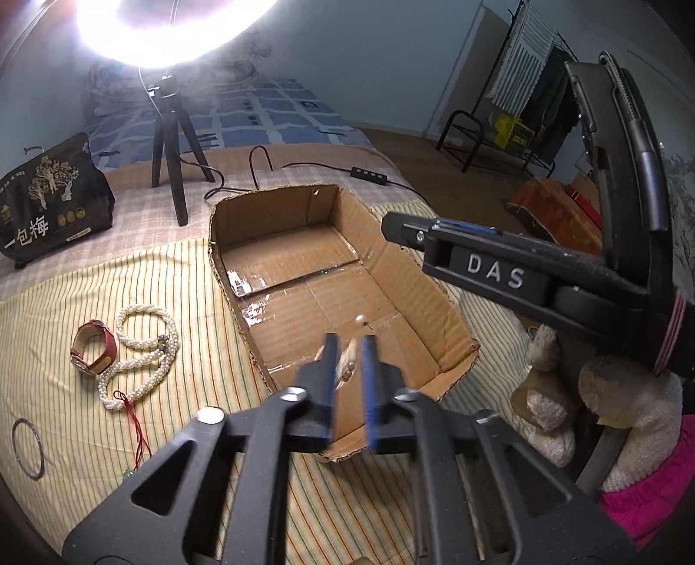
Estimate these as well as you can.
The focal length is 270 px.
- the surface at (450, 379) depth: 206 mm.
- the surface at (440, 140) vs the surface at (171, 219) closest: The surface at (171, 219).
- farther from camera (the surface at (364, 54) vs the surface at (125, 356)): The surface at (364, 54).
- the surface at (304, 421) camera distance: 72 mm.
